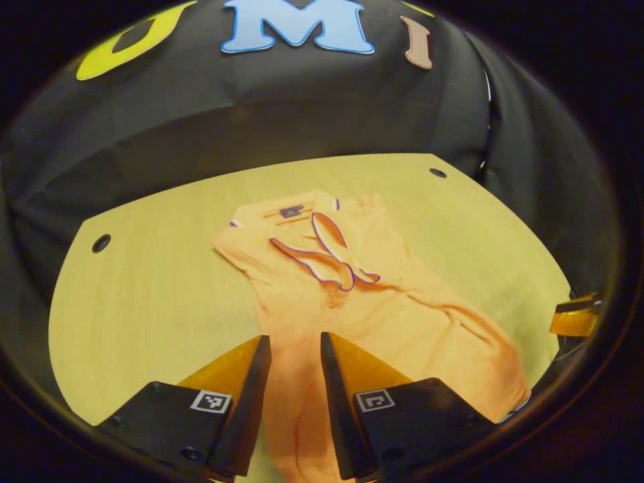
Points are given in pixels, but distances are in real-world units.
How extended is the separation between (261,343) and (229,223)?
27.7cm

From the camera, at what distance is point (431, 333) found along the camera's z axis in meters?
0.21

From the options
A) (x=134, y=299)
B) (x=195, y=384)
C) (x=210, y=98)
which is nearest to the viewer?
(x=195, y=384)

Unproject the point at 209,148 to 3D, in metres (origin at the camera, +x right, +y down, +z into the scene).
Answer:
(-0.262, -0.259, 0.420)

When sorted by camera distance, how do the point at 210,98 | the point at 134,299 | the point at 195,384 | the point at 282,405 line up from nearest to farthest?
the point at 195,384 < the point at 282,405 < the point at 134,299 < the point at 210,98

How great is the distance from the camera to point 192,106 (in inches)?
12.69

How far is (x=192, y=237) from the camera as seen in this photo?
318mm

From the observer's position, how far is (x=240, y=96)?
1.127 ft

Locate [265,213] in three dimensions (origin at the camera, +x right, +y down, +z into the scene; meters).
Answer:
(-0.097, -0.056, 0.361)

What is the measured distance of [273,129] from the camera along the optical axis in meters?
0.44

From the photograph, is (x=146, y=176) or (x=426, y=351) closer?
(x=426, y=351)

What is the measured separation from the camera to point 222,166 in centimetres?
47.5

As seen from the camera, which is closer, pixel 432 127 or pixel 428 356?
pixel 428 356

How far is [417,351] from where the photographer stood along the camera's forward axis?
19.1 cm

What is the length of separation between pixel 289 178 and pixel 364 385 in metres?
0.46

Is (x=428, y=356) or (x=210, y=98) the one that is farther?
(x=210, y=98)

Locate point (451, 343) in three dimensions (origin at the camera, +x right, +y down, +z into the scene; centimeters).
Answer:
(15.8, 13.4, 19.3)

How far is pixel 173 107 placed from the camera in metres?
0.30

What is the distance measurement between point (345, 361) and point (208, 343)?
0.595 feet

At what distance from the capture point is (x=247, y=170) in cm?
49.6

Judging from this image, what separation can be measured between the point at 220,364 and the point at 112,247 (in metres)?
0.41

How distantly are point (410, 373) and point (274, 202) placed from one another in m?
0.37
